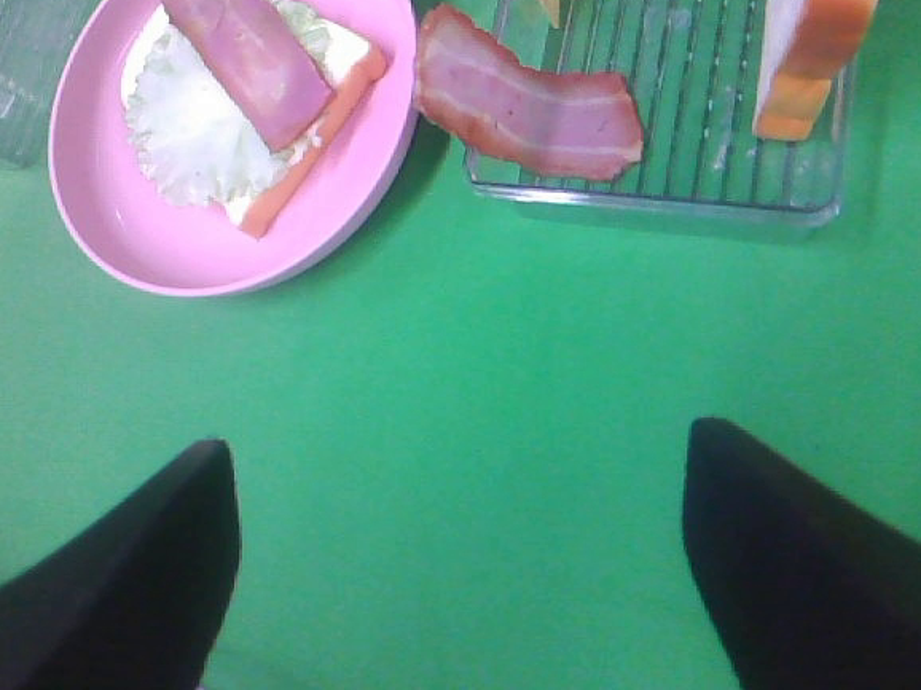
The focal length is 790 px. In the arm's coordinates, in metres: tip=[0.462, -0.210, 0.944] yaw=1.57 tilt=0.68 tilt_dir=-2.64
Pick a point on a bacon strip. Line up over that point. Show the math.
Bacon strip: pixel (539, 120)
Spot straight below the gripper: (626, 467)
Gap right in the picture ≈ -0.027 m
Gap up in the picture ≈ 0.144 m
Picture right, in the arm's axes = (cos(yaw), sin(yaw)) = (cos(1.57), sin(1.57)) = (0.001, 1.000)
Picture up, in the arm's axes = (-sin(yaw), cos(yaw)) = (-1.000, 0.001)
Move = gap right × picture right + gap up × picture up = -0.027 × (0.001, 1.000) + 0.144 × (-1.000, 0.001) = (-0.144, -0.027) m
Target = tip + move = (0.462, -0.210) + (-0.144, -0.027) = (0.318, -0.237) m
Length of the move = √((-0.144)² + (-0.027)²) = 0.147 m
Lined up before moving (within 0.02 m)? 0.147 ≥ 0.02, so no
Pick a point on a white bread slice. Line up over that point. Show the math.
White bread slice: pixel (830, 24)
Spot straight below the gripper: (626, 467)
Gap right in the picture ≈ 0.070 m
Gap up in the picture ≈ 0.107 m
Picture right, in the arm's axes = (cos(yaw), sin(yaw)) = (cos(1.57), sin(1.57)) = (0.001, 1.000)
Picture up, in the arm's axes = (-sin(yaw), cos(yaw)) = (-1.000, 0.001)
Move = gap right × picture right + gap up × picture up = 0.070 × (0.001, 1.000) + 0.107 × (-1.000, 0.001) = (-0.107, 0.070) m
Target = tip + move = (0.462, -0.210) + (-0.107, 0.070) = (0.355, -0.140) m
Length of the move = √((-0.107)² + 0.070²) = 0.128 m
Lined up before moving (within 0.02 m)? 0.128 ≥ 0.02, so no
